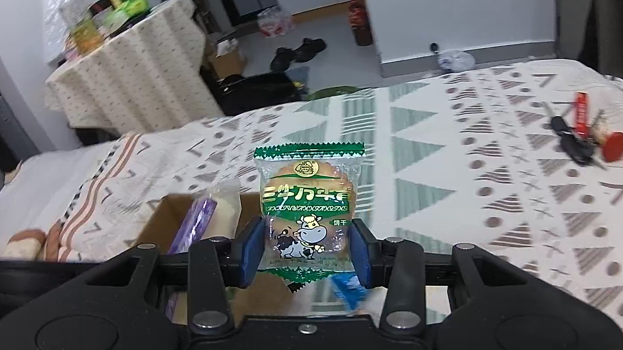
> Someone behind the camera is looking at the green-edged biscuit packet at (309, 204). Which way should they turn their head to see the red tag at (584, 132), left or right?
right
> Suppose a haze effect is added that grows stronger toward the top of the picture; which of the red tag at (584, 132) or the blue wrapper looks hazier?
the red tag
> If the red tag at (584, 132) and the blue wrapper were packed into a tray keeping their left-to-right order from the photo, which end would the blue wrapper go in, right or left?
left
> Flicking between left and right images of a stereo camera here, which would appear to jump more: the green-edged biscuit packet at (309, 204) or the blue wrapper?
the green-edged biscuit packet
